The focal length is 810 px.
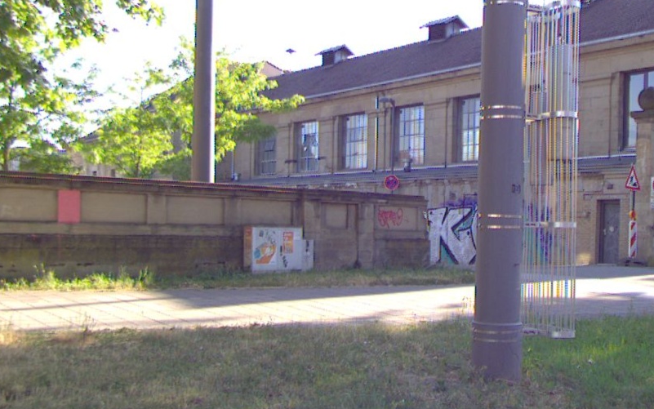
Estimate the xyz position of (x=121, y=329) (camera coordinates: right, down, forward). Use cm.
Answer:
(-218, 129, 878)

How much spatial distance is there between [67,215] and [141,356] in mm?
6811

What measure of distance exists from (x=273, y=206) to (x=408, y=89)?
2431 centimetres

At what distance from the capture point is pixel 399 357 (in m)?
7.65

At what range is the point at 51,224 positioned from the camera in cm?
1348

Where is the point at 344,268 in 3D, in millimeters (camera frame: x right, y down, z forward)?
(341, 1198, 15497)

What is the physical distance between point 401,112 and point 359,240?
30467mm

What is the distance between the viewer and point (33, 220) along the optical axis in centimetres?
1335

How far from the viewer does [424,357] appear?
24.8 ft

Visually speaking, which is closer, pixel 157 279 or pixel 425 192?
pixel 157 279

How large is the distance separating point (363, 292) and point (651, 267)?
11.1 m

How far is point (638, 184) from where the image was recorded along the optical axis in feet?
77.5

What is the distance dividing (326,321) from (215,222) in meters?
6.22

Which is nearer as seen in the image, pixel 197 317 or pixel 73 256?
pixel 197 317

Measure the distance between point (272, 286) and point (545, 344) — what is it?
231 inches

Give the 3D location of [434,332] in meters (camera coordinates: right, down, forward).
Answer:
(1.21, 1.38, 8.95)

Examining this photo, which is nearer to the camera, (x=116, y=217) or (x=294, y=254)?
(x=116, y=217)

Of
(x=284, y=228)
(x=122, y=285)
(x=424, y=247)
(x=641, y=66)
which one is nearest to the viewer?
(x=122, y=285)

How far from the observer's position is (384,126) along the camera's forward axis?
133 feet

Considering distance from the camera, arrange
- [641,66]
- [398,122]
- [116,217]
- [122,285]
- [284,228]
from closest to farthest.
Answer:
1. [122,285]
2. [116,217]
3. [284,228]
4. [641,66]
5. [398,122]

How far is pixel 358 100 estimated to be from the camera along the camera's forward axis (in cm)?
4248

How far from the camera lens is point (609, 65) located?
2989 centimetres

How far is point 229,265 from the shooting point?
15.2 meters
